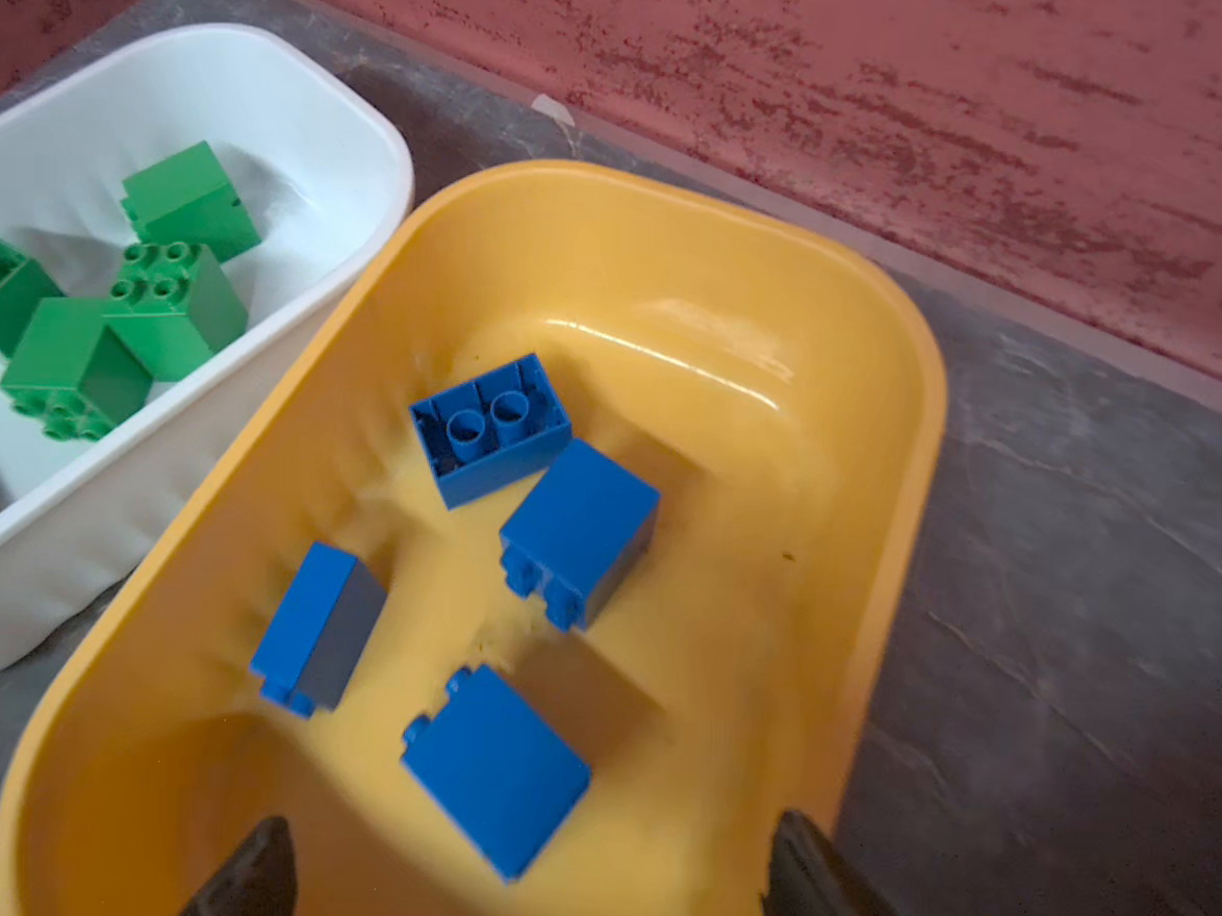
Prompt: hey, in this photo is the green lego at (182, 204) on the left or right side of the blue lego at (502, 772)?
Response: Left.

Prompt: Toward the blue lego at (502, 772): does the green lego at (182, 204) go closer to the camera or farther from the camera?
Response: Closer.

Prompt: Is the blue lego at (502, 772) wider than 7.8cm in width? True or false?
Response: False.

